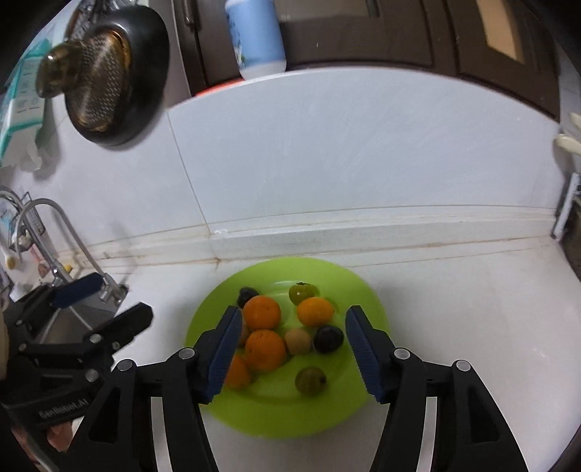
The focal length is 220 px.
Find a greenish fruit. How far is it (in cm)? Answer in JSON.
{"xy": [309, 379], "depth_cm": 16.6}
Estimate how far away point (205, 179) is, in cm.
27.8
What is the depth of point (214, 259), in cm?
35.3
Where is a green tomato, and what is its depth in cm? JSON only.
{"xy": [303, 292], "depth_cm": 24.4}
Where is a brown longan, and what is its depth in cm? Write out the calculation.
Location: (298, 341)
Endpoints: (285, 343), (312, 339)
Size in the image = sqrt((312 - 285)**2 + (343 - 339)**2) = 27 px
True size ~ 2.6 cm
Depth = focal length * true size / size in the image = 220 * 2.6 / 27 = 21.2 cm
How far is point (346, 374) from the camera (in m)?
0.179
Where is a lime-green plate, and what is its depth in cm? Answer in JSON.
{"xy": [291, 414], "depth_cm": 15.5}
